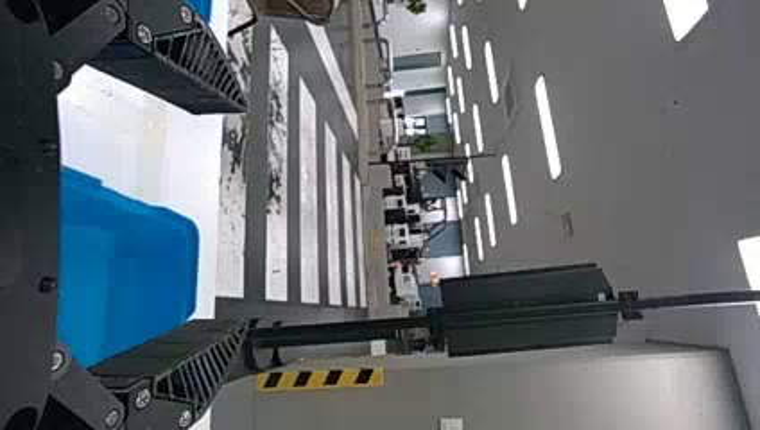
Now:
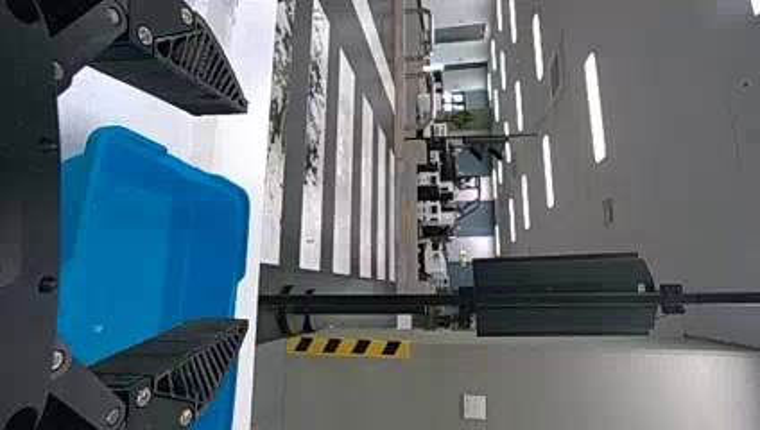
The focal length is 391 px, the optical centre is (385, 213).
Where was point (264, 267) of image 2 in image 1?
[225, 301]
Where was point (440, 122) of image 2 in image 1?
[403, 146]
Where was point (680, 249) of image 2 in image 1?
[635, 257]
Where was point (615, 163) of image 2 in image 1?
[570, 179]
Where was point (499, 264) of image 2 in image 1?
[464, 282]
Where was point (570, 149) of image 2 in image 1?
[528, 167]
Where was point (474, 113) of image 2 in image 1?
[435, 137]
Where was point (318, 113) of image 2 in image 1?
[279, 142]
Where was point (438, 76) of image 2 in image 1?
[399, 102]
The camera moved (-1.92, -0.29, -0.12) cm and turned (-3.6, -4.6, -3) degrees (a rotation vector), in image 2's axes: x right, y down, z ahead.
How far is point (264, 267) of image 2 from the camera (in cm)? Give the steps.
In image 1: (225, 301)
Lens distortion: small
Without the rotation = (225, 301) rotated by (3.6, 4.6, 3) degrees = (259, 266)
Disparity in x = 259 - 264 = -5 px, too small to triangulate
Depth: about 223.6 cm
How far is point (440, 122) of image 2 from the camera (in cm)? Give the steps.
In image 1: (403, 146)
Lens distortion: small
Without the rotation = (403, 146) rotated by (3.6, 4.6, 3) degrees = (439, 122)
Disparity in x = 439 - 440 = -1 px, too small to triangulate
Depth: about 703.5 cm
